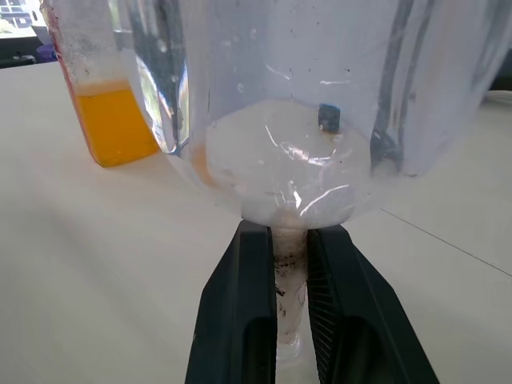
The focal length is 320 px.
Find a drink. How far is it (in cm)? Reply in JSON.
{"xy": [122, 147], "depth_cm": 26.5}
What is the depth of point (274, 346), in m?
0.061
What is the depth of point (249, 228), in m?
0.078
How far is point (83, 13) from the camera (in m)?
0.207
